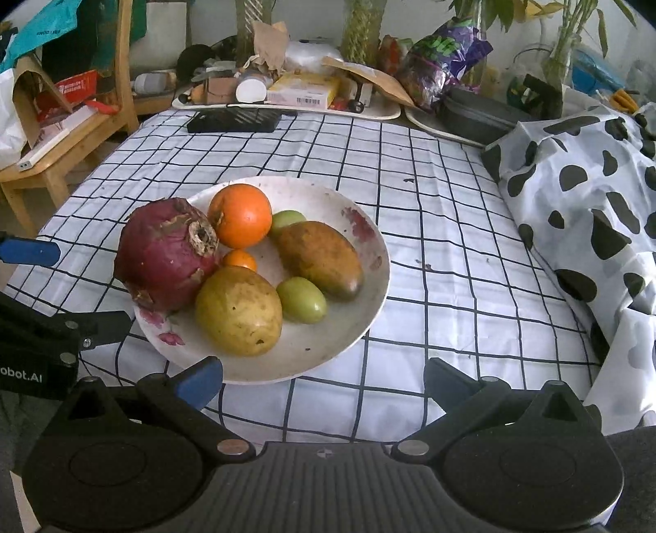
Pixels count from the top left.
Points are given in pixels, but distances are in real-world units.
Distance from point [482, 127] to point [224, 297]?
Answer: Roughly 45.4 centimeters.
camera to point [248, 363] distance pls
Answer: Roughly 19.2 centimeters.
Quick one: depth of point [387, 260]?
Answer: Roughly 22.8 centimeters.
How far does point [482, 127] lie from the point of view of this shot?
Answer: Roughly 38.8 centimeters.
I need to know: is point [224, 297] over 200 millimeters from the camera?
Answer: No.
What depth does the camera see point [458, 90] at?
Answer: Roughly 42.6 centimeters.
